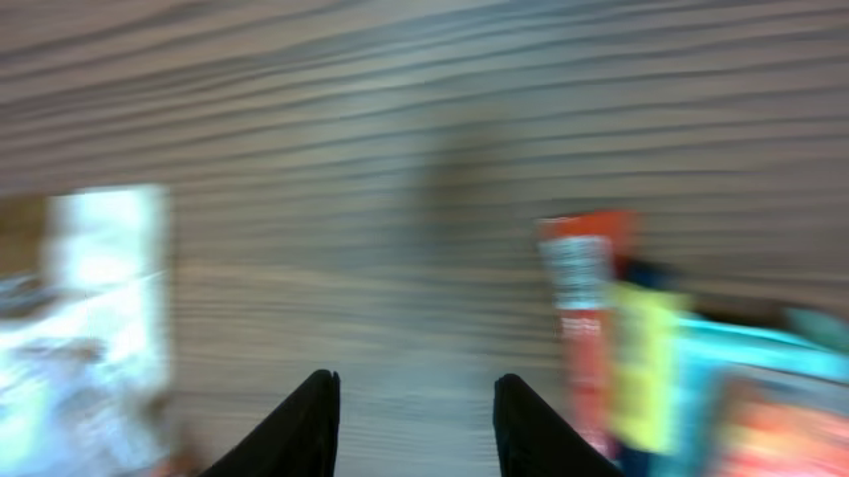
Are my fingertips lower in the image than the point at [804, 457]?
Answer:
No.
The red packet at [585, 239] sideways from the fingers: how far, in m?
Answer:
Maybe 0.074 m right.
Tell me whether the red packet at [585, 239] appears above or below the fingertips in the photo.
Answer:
The red packet at [585, 239] appears above the fingertips in the photo.
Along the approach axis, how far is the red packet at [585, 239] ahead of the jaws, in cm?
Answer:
Roughly 10.5 cm.
